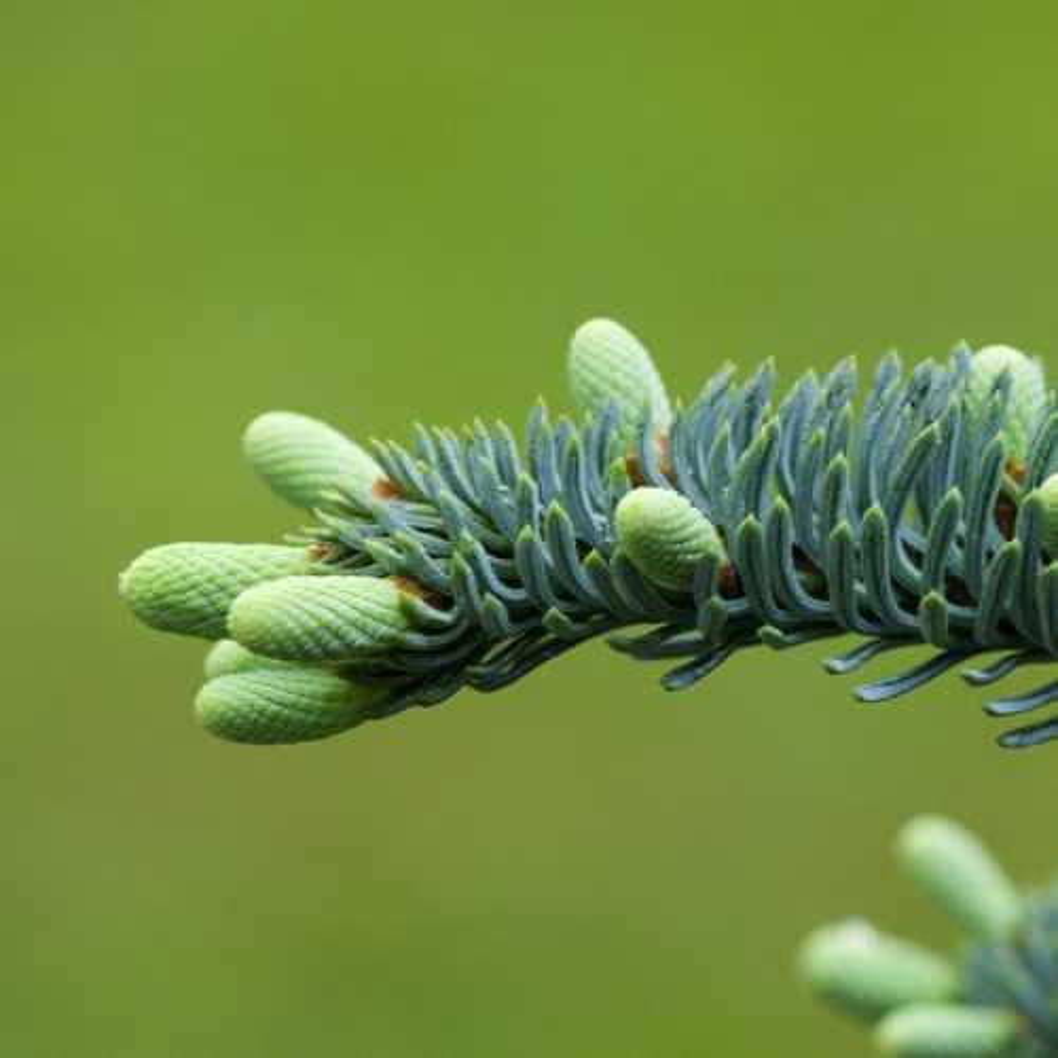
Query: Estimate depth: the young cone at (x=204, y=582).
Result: 0.363 m
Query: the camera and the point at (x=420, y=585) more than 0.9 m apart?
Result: no
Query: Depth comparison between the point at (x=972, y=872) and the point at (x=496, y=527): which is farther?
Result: the point at (x=496, y=527)
